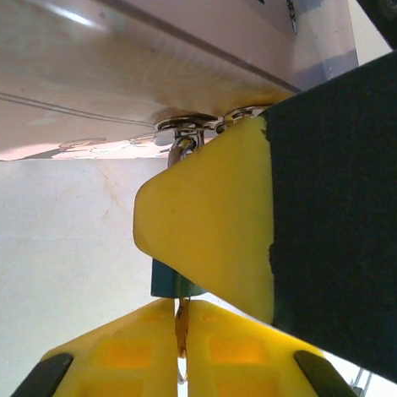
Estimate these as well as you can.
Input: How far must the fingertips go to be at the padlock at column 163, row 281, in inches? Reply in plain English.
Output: Right now, the padlock at column 163, row 281 is 0.7 in from the gripper tips.
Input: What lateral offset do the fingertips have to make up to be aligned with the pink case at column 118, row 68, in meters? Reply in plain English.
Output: The left/right gap between the gripper fingers and the pink case at column 118, row 68 measures 0.010 m left.
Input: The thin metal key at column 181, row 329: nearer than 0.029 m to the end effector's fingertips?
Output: yes
